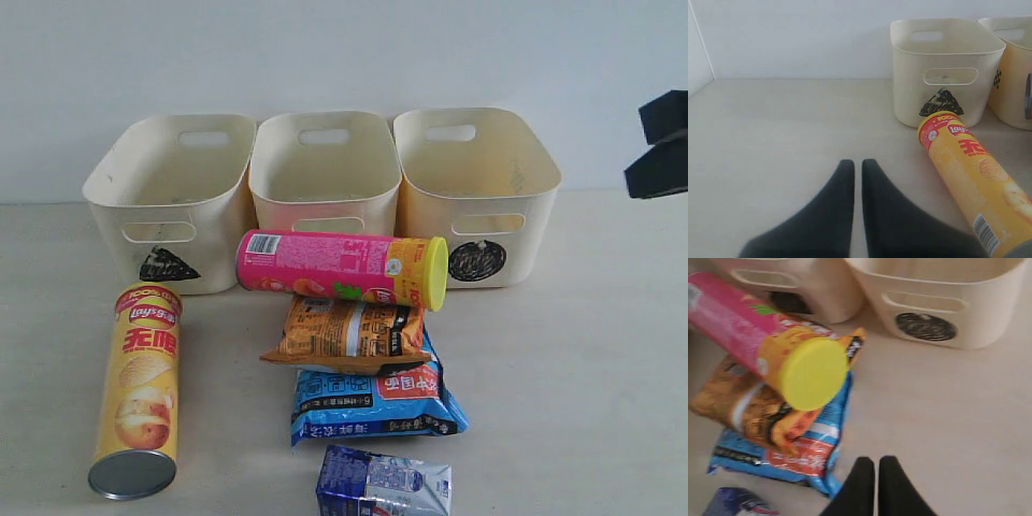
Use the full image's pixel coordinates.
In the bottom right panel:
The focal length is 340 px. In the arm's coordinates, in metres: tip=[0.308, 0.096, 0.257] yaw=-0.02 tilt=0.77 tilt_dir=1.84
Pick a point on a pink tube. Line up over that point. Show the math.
Pink tube: pixel (756, 339)
Where the gripper would land: (942, 509)
Gap right in the image ≈ -0.143 m
Gap up in the image ≈ 0.137 m
Image right, in the arm's axes = (cos(yaw), sin(yaw)) = (cos(-0.02), sin(-0.02)) = (1.000, -0.020)
Image up, in the arm's axes = (-sin(yaw), cos(yaw)) = (0.020, 1.000)
Move = gap right × image right + gap up × image up = -0.143 × (1.000, -0.020) + 0.137 × (0.020, 1.000) = (-0.140, 0.140) m
Goal = tip + move = (0.308, 0.096) + (-0.140, 0.140) = (0.168, 0.236) m
Length of the move = √((-0.140)² + 0.140²) = 0.198 m
Lined up before moving (within 0.02 m)? 0.198 ≥ 0.02, so no
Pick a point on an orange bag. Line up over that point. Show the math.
Orange bag: pixel (734, 399)
Where the gripper would land: (942, 509)
Gap right in the image ≈ -0.195 m
Gap up in the image ≈ 0.102 m
Image right, in the arm's axes = (cos(yaw), sin(yaw)) = (cos(-0.02), sin(-0.02)) = (1.000, -0.020)
Image up, in the arm's axes = (-sin(yaw), cos(yaw)) = (0.020, 1.000)
Move = gap right × image right + gap up × image up = -0.195 × (1.000, -0.020) + 0.102 × (0.020, 1.000) = (-0.193, 0.106) m
Goal = tip + move = (0.308, 0.096) + (-0.193, 0.106) = (0.115, 0.202) m
Length of the move = √((-0.193)² + 0.106²) = 0.220 m
Lined up before moving (within 0.02 m)? 0.220 ≥ 0.02, so no
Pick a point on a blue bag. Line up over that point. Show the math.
Blue bag: pixel (808, 452)
Where the gripper would land: (942, 509)
Gap right in the image ≈ -0.129 m
Gap up in the image ≈ 0.053 m
Image right, in the arm's axes = (cos(yaw), sin(yaw)) = (cos(-0.02), sin(-0.02)) = (1.000, -0.020)
Image up, in the arm's axes = (-sin(yaw), cos(yaw)) = (0.020, 1.000)
Move = gap right × image right + gap up × image up = -0.129 × (1.000, -0.020) + 0.053 × (0.020, 1.000) = (-0.128, 0.056) m
Goal = tip + move = (0.308, 0.096) + (-0.128, 0.056) = (0.180, 0.152) m
Length of the move = √((-0.128)² + 0.056²) = 0.140 m
Lined up before moving (within 0.02 m)? 0.140 ≥ 0.02, so no
